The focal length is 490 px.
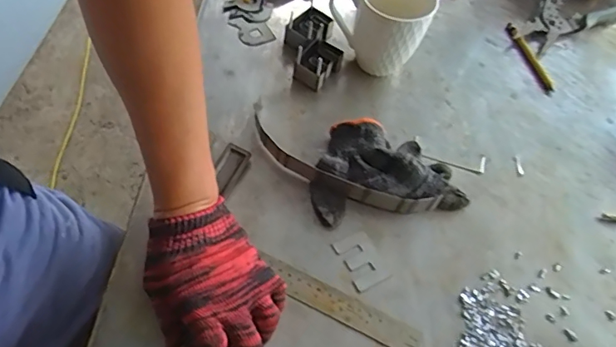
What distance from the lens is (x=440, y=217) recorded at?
20.49 inches

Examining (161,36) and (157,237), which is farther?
(157,237)

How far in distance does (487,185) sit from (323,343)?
25.5 cm

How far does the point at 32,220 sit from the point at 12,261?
0.043 meters

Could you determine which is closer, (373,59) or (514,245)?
(514,245)

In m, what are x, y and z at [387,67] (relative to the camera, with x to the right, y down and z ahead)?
(0.095, -0.127, 0.591)

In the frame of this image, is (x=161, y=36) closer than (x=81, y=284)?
Yes

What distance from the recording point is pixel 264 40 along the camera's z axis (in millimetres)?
625

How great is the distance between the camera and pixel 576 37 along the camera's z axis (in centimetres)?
70.1

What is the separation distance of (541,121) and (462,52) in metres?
0.133

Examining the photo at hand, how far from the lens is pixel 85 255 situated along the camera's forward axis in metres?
0.466

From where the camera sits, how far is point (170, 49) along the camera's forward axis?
0.367 m

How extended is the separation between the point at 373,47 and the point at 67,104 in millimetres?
1174

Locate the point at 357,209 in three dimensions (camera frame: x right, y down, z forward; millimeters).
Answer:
(50, 37, 519)

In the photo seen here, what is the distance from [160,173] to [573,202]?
0.440 metres

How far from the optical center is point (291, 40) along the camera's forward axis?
610 millimetres

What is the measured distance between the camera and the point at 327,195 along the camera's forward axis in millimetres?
519

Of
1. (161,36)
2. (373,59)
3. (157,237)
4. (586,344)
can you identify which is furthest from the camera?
(373,59)

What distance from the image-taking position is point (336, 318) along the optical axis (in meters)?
0.458

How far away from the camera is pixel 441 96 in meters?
0.608

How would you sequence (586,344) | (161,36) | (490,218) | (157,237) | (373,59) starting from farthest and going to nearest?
(373,59) → (490,218) → (586,344) → (157,237) → (161,36)

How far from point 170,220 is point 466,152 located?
1.113 ft

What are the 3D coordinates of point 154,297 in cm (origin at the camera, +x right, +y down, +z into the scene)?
(-13.2, 10.5, 41.5)
